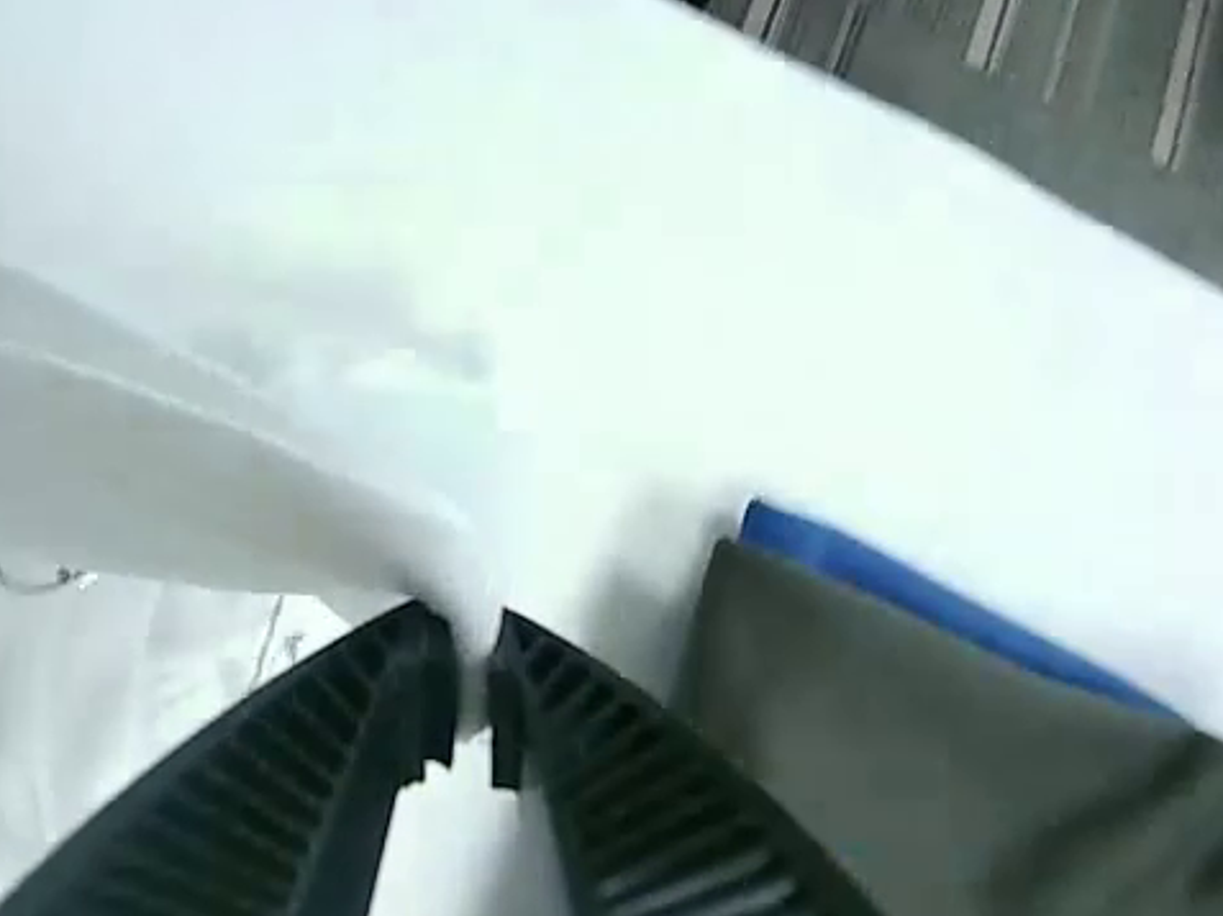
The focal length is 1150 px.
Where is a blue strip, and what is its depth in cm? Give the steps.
Pixel: (908, 588)
Opposite edges: (744, 518), (1160, 700)
Span in the image = √((1160 - 744)² + (700 - 518)²) = 454 px
Actual span ≈ 9.8 cm
Depth = focal length · actual span / span in the image = 1150 · 9.8 / 454 = 24.8 cm
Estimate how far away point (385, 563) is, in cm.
14.4
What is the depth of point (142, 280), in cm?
24.5
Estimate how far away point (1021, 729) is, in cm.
22.8
